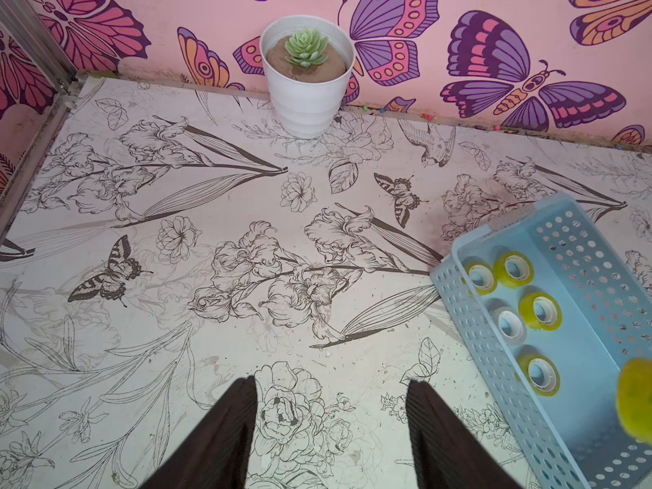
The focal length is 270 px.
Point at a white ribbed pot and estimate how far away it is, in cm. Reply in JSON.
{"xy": [307, 104], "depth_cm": 37.4}
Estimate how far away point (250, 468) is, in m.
0.291
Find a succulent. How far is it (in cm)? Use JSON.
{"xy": [307, 45], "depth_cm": 36.4}
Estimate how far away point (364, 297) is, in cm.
37.3
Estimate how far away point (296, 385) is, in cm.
32.5
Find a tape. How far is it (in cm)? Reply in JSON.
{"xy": [540, 311], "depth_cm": 39.4}
